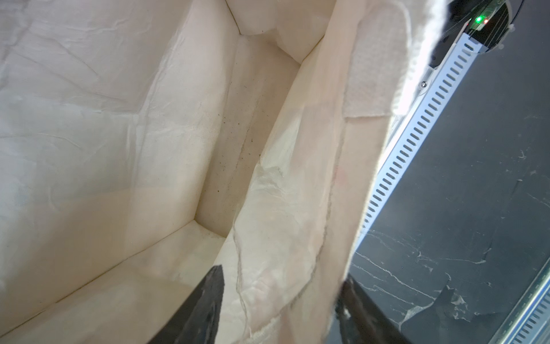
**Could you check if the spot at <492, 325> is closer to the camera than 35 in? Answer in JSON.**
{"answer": true}

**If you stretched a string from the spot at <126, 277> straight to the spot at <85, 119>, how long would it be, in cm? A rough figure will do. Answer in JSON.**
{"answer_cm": 15}

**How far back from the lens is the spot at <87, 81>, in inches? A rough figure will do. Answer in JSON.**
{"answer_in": 6}

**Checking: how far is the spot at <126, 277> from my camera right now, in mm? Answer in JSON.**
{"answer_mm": 202}

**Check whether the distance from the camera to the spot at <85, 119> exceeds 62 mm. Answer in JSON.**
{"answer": true}

